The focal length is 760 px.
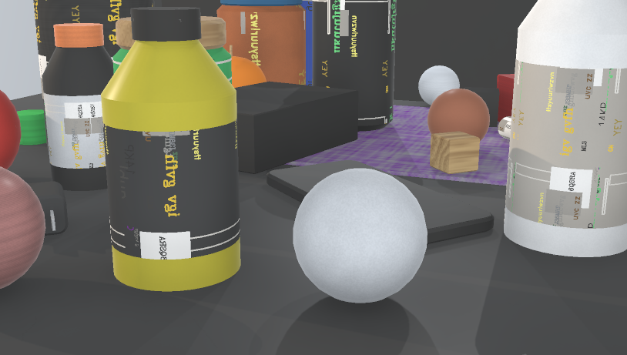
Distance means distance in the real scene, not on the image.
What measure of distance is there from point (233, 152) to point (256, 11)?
0.388 meters

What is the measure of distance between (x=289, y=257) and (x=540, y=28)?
0.539 ft

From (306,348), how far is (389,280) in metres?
0.044

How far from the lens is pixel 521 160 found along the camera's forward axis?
1.256 ft

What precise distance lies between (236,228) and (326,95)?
0.849ft

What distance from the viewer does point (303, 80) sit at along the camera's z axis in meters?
0.745

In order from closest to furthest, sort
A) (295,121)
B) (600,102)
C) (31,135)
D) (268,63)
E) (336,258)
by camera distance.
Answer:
1. (336,258)
2. (600,102)
3. (295,121)
4. (31,135)
5. (268,63)

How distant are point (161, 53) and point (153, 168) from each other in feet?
0.159

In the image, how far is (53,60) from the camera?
1.562 ft

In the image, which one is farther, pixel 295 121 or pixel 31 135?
pixel 31 135

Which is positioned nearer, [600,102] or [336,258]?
[336,258]

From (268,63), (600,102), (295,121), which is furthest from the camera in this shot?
(268,63)

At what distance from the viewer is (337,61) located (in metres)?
0.639

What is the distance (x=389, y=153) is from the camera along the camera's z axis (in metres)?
0.578

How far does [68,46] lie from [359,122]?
0.264m

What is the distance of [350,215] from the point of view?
0.295m

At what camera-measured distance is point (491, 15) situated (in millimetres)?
984

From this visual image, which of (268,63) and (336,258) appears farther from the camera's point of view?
(268,63)

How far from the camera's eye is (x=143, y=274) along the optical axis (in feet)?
1.095

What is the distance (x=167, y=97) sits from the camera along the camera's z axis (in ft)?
1.028

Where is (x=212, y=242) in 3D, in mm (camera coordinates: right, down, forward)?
(-45, 29, 336)

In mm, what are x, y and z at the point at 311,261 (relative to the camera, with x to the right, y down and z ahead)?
(-1, 34, 303)

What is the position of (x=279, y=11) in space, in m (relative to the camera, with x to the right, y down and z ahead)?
(-0.031, -0.154, 0.705)
